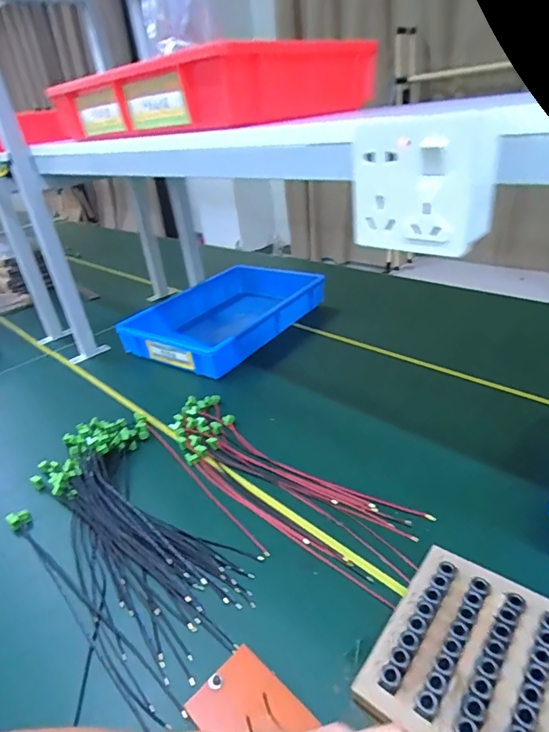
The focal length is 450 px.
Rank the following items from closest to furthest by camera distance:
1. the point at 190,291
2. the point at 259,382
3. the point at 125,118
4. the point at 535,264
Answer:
1. the point at 125,118
2. the point at 259,382
3. the point at 190,291
4. the point at 535,264

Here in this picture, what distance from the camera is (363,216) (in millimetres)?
337

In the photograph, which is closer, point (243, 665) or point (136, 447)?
point (243, 665)

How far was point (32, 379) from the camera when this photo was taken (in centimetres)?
91.5

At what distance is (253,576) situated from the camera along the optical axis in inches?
19.73

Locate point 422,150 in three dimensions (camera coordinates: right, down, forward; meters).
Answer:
(0.093, -0.135, 0.283)

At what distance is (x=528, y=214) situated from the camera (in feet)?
7.216

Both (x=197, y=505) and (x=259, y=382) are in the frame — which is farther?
(x=259, y=382)

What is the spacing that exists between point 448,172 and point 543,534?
444 millimetres

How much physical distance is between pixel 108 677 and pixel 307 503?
0.283 m

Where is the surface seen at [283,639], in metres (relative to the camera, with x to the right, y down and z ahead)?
(0.009, 0.270, 0.444)

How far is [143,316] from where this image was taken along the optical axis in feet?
3.273

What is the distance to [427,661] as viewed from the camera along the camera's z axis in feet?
1.269

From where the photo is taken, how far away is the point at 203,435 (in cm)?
71.2

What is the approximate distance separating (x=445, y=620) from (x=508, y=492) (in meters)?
0.218

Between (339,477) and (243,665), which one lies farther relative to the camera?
(339,477)

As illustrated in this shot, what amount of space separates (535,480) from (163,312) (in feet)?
2.624

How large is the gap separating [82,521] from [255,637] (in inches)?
10.84

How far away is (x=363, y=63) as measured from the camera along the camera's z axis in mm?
599

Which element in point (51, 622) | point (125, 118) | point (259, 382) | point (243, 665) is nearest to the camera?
point (243, 665)

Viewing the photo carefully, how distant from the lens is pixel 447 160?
10.79 inches

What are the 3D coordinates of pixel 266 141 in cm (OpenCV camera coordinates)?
(-0.8, -21.6, 43.5)
